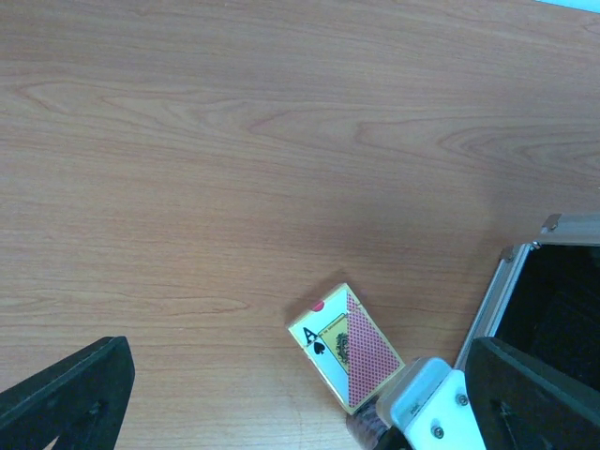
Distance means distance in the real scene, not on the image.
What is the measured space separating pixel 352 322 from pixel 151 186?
0.214 meters

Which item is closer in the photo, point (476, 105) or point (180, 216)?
point (180, 216)

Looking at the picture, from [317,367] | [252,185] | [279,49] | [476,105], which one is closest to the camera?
[317,367]

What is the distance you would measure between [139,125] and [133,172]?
0.146 feet

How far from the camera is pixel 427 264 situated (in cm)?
36.1

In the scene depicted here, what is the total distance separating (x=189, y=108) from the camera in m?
0.343

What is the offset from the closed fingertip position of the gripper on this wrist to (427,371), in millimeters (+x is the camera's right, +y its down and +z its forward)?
(63, 36, 82)

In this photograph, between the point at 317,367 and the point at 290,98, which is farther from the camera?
the point at 290,98

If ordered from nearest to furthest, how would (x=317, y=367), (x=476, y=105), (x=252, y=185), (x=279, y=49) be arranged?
(x=317, y=367) → (x=252, y=185) → (x=279, y=49) → (x=476, y=105)

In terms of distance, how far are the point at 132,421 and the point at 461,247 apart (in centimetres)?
33.9

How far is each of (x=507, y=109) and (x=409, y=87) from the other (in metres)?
0.119

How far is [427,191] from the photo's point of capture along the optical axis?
374 millimetres

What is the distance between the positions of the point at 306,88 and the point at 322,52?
0.045 meters

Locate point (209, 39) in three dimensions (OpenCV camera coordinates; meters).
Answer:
(-0.085, -0.184, 0.358)

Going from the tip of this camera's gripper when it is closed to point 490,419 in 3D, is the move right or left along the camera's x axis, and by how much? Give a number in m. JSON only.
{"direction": "right", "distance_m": 0.044}

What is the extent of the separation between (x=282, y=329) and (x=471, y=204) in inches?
9.12

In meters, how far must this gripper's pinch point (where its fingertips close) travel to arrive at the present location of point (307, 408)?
0.258

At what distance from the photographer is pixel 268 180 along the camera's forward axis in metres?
0.346

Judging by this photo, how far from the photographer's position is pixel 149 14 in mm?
351

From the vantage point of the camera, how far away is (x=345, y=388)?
0.308 meters

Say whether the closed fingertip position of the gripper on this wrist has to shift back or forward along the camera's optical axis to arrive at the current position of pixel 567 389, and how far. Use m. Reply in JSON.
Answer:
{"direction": "back", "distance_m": 0.032}

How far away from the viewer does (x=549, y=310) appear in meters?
0.363

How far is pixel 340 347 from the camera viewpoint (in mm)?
313

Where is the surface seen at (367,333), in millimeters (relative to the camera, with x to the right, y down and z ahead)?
(61, 93, 319)

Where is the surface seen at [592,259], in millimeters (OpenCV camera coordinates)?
(276, 30, 339)

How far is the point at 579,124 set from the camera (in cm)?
42.2

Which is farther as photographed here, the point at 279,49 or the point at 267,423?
the point at 279,49
